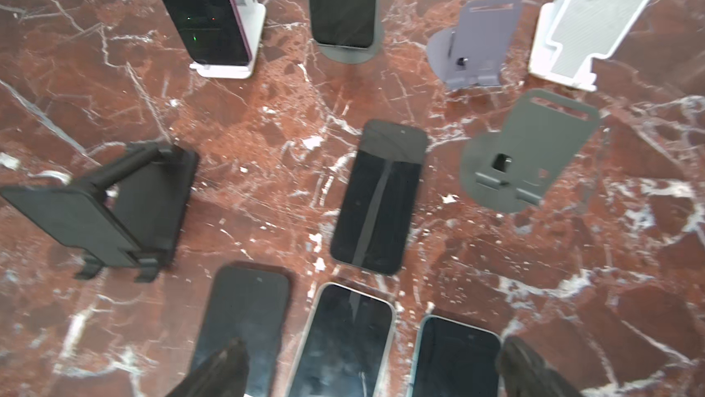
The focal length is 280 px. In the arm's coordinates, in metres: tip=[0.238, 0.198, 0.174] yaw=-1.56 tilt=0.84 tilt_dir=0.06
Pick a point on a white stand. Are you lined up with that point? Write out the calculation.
White stand: pixel (251, 17)
Going straight down, the gripper lands at: (376, 322)
Error right in the image: about -0.154 m
Error up in the image: about 0.333 m
Image right, in the arm's axes = (cos(yaw), sin(yaw)) = (cos(-1.56), sin(-1.56)) = (0.011, -1.000)
Image up, in the arm's axes = (-sin(yaw), cos(yaw)) = (1.000, 0.011)
Move = error right * image right + error up * image up = -0.154 * (0.011, -1.000) + 0.333 * (1.000, 0.011) = (0.331, 0.158) m
New position = tip + move = (0.238, 0.198) + (0.331, 0.158) = (0.569, 0.356) m
Length of the move = sqrt(0.331^2 + 0.158^2) = 0.367 m
Lined up (within 0.02 m)? 0.367 >= 0.02, so no
